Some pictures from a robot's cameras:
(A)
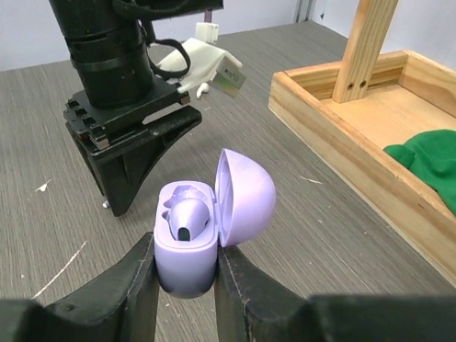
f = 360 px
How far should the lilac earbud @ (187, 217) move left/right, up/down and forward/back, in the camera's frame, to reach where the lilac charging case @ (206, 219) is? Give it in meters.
0.006 m to the right; 0.001 m down; 0.005 m forward
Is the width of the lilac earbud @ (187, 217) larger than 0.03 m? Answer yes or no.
no
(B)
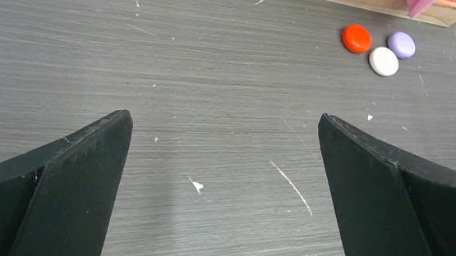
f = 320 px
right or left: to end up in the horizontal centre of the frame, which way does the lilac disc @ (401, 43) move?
left
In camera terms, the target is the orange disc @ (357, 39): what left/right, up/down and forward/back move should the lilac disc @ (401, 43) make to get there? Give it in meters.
0.089 m to the left; 0.001 m up; 0.032 m back
